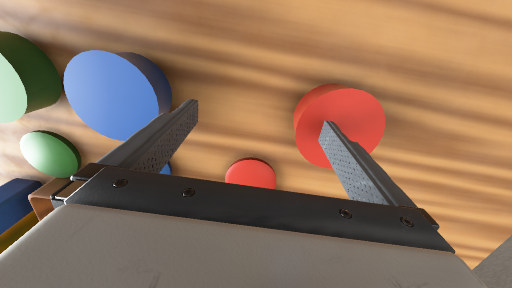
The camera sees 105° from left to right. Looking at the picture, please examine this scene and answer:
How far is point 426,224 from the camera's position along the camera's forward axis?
0.076 metres

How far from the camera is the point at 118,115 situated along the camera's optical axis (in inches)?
8.72

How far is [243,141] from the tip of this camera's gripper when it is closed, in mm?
87

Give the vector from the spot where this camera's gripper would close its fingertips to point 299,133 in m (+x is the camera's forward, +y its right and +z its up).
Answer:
(0.018, 0.044, -0.012)

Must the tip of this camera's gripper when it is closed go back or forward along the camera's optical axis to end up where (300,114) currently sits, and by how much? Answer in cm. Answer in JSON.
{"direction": "forward", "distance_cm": 2.5}

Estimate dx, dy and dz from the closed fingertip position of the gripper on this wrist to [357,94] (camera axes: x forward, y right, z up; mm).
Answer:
(-4, 99, 27)

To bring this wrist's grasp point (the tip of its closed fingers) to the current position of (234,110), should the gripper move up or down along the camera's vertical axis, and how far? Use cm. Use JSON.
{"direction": "up", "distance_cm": 2.1}

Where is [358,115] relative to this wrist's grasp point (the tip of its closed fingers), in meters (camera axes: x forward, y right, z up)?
(0.007, 0.105, 0.007)

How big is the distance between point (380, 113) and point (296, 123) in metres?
0.089

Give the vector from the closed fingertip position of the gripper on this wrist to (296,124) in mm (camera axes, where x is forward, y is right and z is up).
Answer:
(36, 45, 0)

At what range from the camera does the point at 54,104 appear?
0.887 ft

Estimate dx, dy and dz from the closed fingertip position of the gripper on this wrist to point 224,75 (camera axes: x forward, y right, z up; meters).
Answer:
(0.039, -0.044, 0.061)

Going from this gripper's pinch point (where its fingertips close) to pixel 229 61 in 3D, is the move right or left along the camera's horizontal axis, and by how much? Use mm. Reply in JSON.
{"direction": "left", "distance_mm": 37}

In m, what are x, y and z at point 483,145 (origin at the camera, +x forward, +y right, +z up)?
(0.280, 0.321, -0.002)

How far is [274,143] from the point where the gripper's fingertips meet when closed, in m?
0.088

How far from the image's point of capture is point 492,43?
0.729ft

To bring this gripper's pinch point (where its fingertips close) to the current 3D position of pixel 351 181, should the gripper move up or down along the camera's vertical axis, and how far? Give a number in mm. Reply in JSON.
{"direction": "down", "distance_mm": 50}

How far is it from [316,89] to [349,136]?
0.068 m

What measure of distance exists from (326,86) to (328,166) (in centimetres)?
9.6

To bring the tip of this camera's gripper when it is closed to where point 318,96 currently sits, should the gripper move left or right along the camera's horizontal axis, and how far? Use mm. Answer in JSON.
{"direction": "right", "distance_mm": 64}
